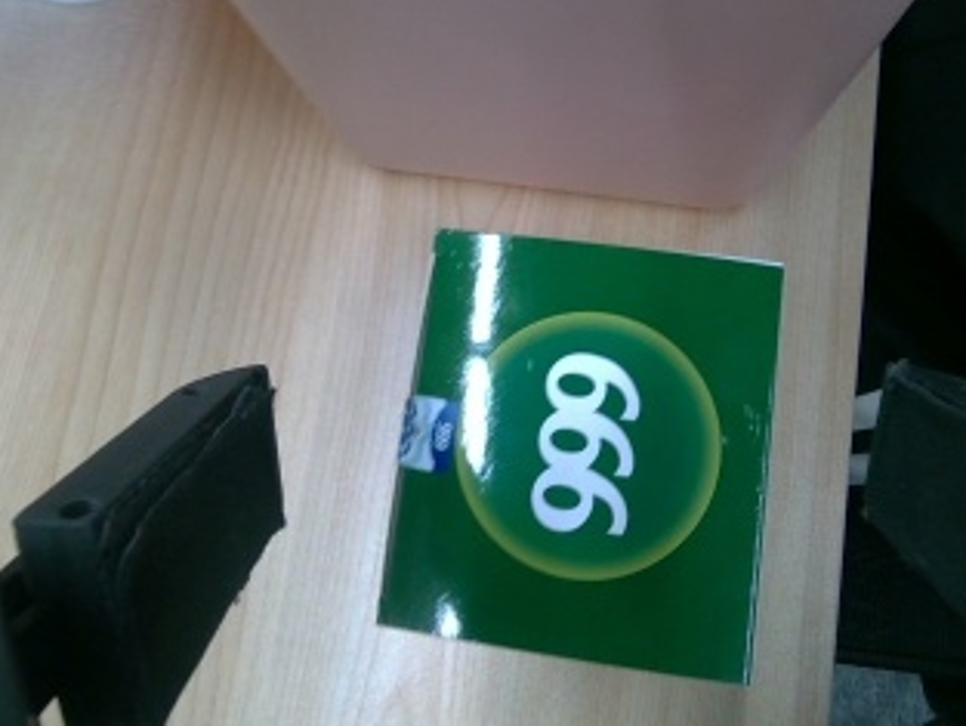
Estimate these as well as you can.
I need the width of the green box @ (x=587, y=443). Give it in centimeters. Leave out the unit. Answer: 7.4
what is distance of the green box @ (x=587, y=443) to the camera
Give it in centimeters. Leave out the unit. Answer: 13.8
